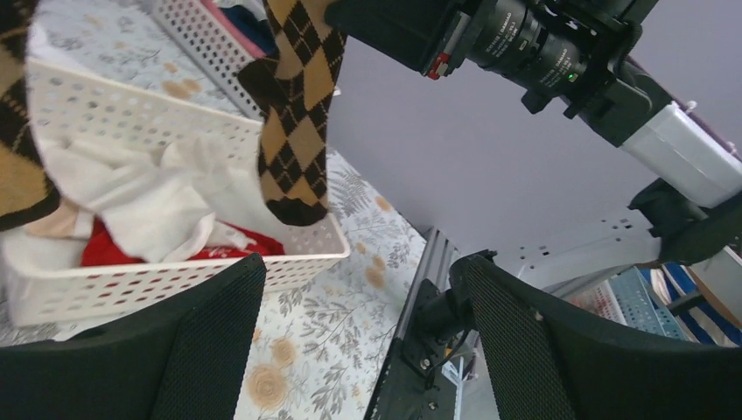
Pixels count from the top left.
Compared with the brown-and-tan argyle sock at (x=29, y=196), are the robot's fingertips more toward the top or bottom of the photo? Bottom
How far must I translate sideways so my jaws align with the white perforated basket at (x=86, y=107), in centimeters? Left 27.1 cm
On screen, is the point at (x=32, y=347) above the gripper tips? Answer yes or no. No
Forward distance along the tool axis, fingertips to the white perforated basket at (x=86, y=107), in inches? Roughly 8.8 in
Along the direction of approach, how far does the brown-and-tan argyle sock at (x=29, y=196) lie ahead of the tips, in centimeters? Roughly 5.8 cm
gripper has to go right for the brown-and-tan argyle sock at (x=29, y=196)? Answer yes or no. No
